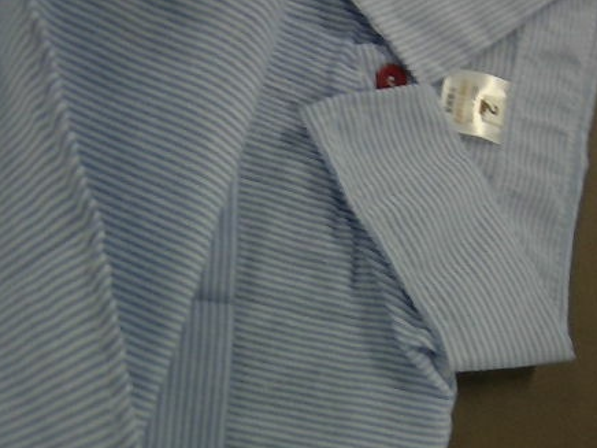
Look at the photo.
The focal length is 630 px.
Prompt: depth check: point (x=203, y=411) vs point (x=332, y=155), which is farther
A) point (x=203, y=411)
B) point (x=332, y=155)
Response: B

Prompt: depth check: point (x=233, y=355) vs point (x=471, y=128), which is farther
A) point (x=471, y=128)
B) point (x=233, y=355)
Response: A

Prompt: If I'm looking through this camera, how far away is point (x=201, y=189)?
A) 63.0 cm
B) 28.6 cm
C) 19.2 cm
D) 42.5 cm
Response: C

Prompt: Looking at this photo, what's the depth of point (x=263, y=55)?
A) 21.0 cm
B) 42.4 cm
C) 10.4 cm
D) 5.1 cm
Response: A

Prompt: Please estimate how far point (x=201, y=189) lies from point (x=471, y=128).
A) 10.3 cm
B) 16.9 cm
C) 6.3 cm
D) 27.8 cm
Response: A

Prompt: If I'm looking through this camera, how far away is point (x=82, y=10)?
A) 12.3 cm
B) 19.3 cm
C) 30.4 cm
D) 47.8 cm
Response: B

